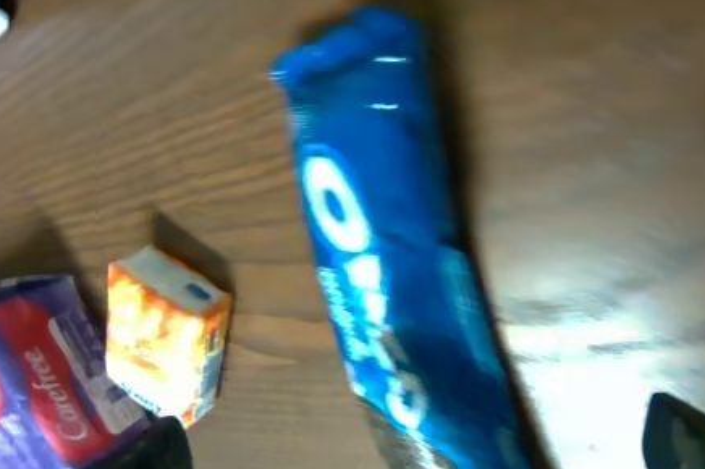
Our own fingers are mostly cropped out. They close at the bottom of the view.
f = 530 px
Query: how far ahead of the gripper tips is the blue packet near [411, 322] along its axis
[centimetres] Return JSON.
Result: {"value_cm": 6.1}
